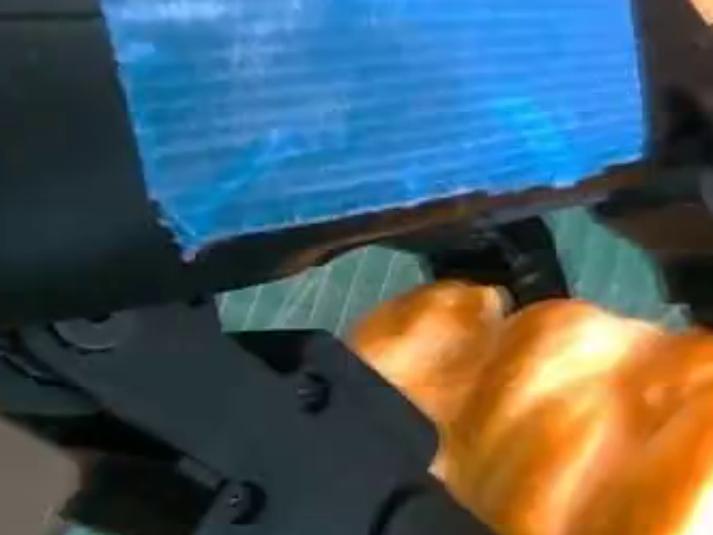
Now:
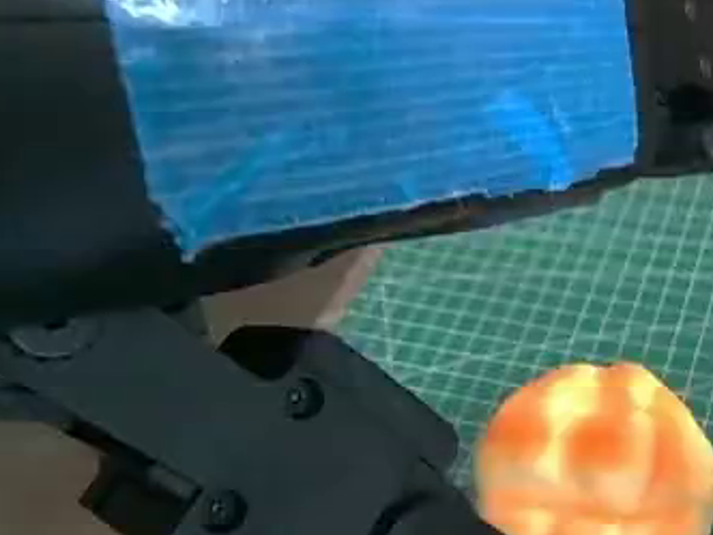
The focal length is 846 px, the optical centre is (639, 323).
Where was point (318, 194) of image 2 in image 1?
on the gripper
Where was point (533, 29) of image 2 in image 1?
moved
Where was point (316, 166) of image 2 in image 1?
on the gripper
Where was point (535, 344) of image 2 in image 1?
out of view
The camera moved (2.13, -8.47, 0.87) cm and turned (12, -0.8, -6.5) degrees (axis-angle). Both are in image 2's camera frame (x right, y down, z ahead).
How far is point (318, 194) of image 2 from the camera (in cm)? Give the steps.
Match in image 1: it moves with the camera, so can't triangulate
Depth by eye: about 6.3 cm
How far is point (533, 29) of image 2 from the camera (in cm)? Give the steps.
Match in image 1: it moved, so can't triangulate
Depth by eye: about 7.6 cm
